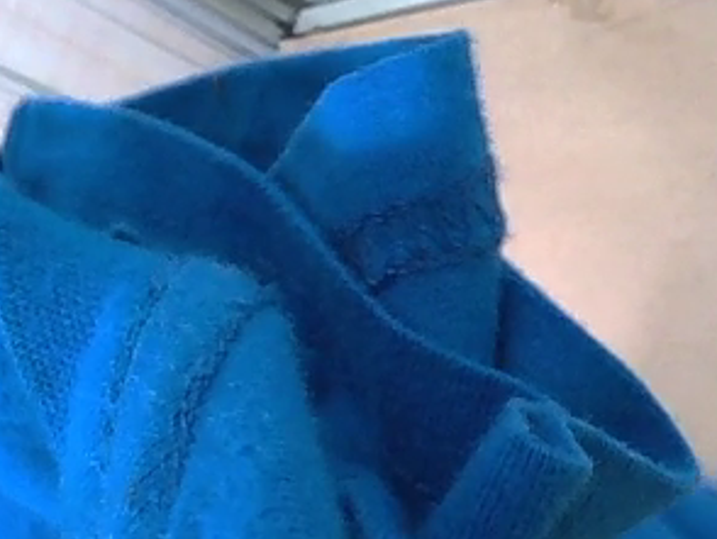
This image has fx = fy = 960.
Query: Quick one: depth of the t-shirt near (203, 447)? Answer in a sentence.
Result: The scene depth at the t-shirt near (203, 447) is 0.064 meters.
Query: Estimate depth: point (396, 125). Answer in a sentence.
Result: From the viewpoint of this photo, point (396, 125) is 0.090 meters away.
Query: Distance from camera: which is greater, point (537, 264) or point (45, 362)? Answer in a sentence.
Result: Of point (537, 264) and point (45, 362), the more remote from the camera is point (537, 264).
